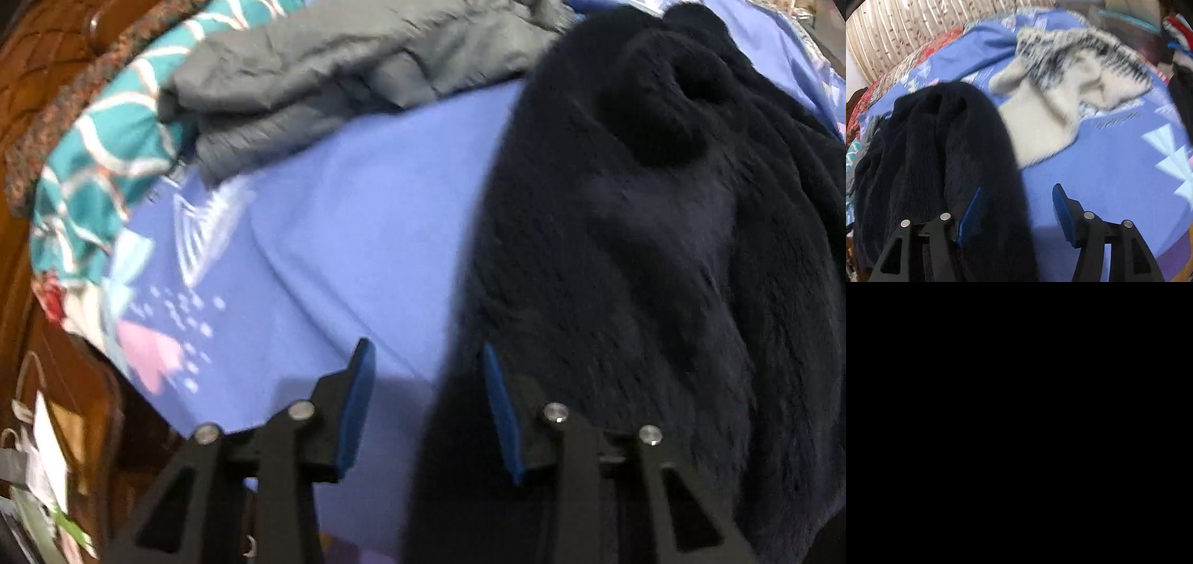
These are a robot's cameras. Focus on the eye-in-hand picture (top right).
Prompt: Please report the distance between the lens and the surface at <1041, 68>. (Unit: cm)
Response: 21.6 centimeters

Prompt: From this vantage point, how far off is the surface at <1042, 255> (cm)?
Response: 11.4 centimeters

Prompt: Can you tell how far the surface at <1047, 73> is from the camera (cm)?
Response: 21.4 centimeters

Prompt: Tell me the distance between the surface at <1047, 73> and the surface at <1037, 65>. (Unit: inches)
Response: 0.9 inches

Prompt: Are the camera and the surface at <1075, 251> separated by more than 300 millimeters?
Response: No

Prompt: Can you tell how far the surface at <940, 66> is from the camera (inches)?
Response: 18.9 inches

